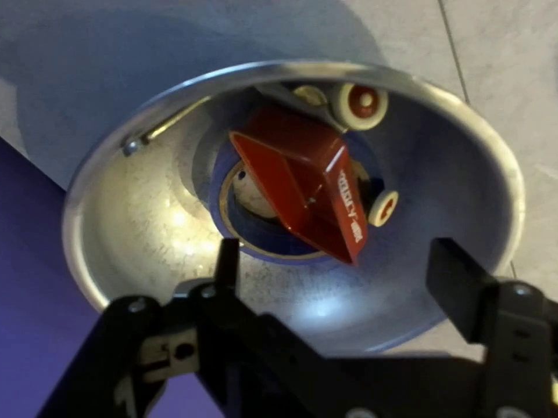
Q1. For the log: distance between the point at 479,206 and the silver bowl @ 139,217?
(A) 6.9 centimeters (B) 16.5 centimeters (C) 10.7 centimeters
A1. B

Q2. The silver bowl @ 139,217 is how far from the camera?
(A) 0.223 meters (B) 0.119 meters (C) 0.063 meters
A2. A

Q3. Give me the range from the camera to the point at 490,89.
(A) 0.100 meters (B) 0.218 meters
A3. B

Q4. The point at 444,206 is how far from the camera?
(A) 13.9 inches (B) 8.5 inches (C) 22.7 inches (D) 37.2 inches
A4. B

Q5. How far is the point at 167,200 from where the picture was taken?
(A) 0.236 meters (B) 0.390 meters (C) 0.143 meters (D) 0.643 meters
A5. A

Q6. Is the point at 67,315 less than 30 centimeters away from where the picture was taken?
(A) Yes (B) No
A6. A

